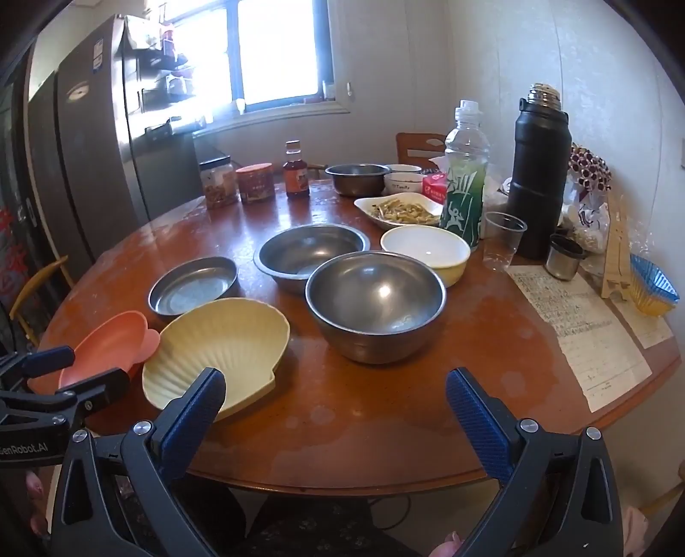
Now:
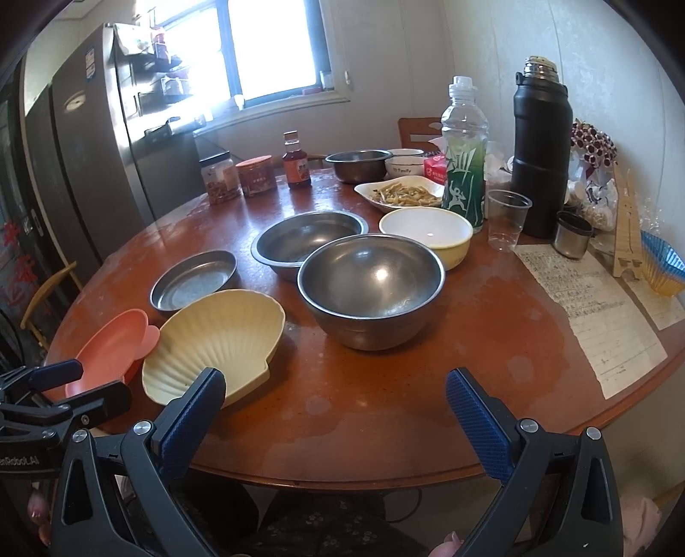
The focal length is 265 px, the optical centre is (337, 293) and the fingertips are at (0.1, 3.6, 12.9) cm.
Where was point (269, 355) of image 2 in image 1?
[275, 365]
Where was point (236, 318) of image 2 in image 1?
[239, 326]
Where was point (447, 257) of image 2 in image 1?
[446, 276]
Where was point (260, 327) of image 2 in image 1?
[264, 336]
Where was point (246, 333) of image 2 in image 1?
[249, 342]
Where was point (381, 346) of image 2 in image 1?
[383, 360]
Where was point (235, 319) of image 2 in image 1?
[238, 328]
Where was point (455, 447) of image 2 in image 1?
[455, 454]
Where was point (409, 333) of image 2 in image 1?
[410, 349]
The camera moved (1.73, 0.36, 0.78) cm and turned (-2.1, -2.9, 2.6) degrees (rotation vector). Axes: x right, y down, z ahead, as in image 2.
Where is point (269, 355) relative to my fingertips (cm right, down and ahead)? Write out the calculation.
Same point in image 1: (275, 365)
Lens distortion: small
Corrected for the turn = (275, 365) rotated by (2.1, 2.9, -2.6) degrees = (293, 356)
Disparity in x = 293 − 269 = 24 px
Pixels from centre = 293 − 337 = -44 px
Depth = (focal length × move right − pixels from centre × move ahead) / disparity = (265 × 1.73 − (-44) × 0.78) / 24 = (458.45 − (-34.32)) / 24 = 492.77 / 24 = 20.5 cm
Right of the camera ≈ -5.6 cm
Down from the camera ≈ 5.0 cm
From the fingertips = (right, down, depth) − fingertips = (-5.6, 5.0, 20.5) − (0.1, 3.6, 12.9) = (-5.7, 1.4, 7.6) cm
Between the fingers? no
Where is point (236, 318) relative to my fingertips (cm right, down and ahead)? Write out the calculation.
Same point in image 1: (239, 326)
Lens distortion: small
Corrected for the turn = (239, 326) rotated by (2.1, 2.9, -2.6) degrees = (256, 320)
Disparity in x = 256 − 236 = 20 px
Pixels from centre = 256 − 337 = -81 px
Depth = (focal length × move right − pixels from centre × move ahead) / disparity = (265 × 1.73 − (-81) × 0.78) / 20 = (458.45 − (-63.18)) / 20 = 521.63 / 20 = 26.1 cm
Right of the camera ≈ -10.6 cm
Down from the camera ≈ 2.6 cm
From the fingertips = (right, down, depth) − fingertips = (-10.6, 2.6, 26.1) − (0.1, 3.6, 12.9) = (-10.7, -1.0, 13.2) cm
Between the fingers? no
